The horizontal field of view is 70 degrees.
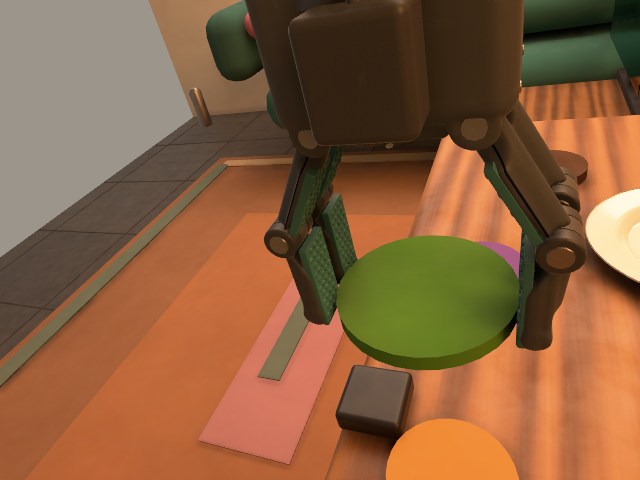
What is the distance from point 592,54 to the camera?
66.71 inches

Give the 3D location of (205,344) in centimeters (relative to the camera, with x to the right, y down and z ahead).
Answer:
(-41.6, 37.9, 165.1)

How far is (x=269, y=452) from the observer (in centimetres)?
124.2

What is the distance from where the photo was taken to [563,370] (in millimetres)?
379

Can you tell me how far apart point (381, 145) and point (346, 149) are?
0.726 ft

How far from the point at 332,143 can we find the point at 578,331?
372mm

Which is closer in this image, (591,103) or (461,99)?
(461,99)

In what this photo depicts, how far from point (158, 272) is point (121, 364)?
0.56 meters

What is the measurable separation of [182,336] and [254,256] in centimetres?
49.5

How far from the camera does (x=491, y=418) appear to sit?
0.36m

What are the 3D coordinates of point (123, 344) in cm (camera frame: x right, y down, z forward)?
(-76.4, 40.6, 176.6)

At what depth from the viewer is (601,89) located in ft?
5.35

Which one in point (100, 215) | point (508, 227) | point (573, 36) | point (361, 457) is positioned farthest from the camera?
point (100, 215)

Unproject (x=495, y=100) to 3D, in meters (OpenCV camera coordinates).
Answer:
(0.050, -0.040, 0.131)

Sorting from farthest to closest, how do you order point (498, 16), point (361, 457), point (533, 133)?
point (361, 457), point (533, 133), point (498, 16)

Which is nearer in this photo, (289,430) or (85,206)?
(289,430)

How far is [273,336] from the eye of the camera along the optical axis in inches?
63.03

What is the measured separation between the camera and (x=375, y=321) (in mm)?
208

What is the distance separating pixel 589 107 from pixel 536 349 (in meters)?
1.66

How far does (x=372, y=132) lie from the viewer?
0.13 meters

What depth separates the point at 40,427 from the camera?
59.61 inches

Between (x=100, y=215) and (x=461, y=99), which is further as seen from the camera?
(x=100, y=215)

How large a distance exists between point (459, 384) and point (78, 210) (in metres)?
3.12
